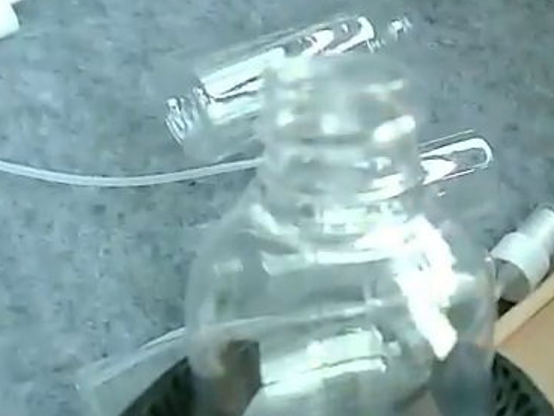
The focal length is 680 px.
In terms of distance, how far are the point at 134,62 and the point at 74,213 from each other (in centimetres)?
7.3

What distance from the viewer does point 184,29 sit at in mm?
298

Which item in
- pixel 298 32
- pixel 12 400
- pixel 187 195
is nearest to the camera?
pixel 12 400

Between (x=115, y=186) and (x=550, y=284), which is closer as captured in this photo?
(x=550, y=284)

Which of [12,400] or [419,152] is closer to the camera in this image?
[12,400]

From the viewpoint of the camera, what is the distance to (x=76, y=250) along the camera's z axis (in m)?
0.235

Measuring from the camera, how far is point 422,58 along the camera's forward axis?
1.048ft

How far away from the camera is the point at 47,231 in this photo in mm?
237

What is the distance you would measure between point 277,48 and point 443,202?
0.100 m

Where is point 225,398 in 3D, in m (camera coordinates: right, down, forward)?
(-0.008, 0.030, 0.108)

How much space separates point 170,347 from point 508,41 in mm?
232

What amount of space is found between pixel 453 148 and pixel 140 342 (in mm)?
156

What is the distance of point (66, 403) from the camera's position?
209 mm

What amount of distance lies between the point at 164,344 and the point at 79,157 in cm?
7.7

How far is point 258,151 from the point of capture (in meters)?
0.271

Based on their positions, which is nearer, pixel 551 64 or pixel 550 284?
pixel 550 284

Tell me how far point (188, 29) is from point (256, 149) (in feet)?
0.215

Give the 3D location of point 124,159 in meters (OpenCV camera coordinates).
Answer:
(-0.055, -0.018, 0.258)

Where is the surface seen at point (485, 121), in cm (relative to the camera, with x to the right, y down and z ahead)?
(9.6, -4.0, 30.6)

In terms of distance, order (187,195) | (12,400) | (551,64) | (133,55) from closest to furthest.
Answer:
1. (12,400)
2. (187,195)
3. (133,55)
4. (551,64)

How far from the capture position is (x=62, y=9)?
0.947 ft

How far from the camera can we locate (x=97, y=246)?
23.7cm

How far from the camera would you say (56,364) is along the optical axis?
21.5 cm
